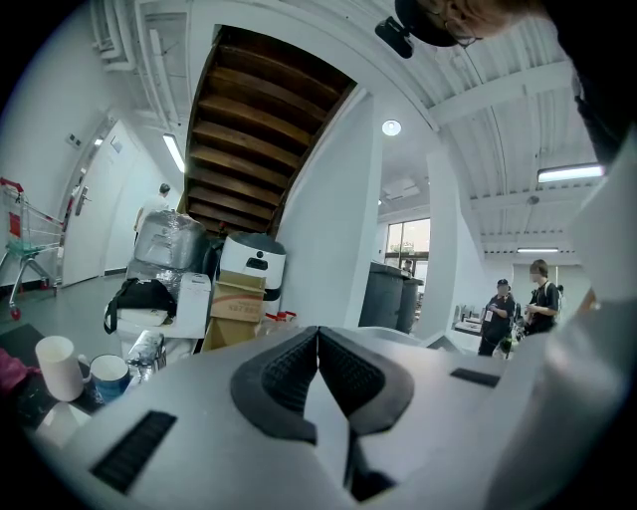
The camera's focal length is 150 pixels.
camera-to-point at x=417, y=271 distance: 569.5 centimeters
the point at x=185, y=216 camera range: 94.3 centimeters
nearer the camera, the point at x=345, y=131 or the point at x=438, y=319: The point at x=438, y=319
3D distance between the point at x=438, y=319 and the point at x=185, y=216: 213.5 centimeters
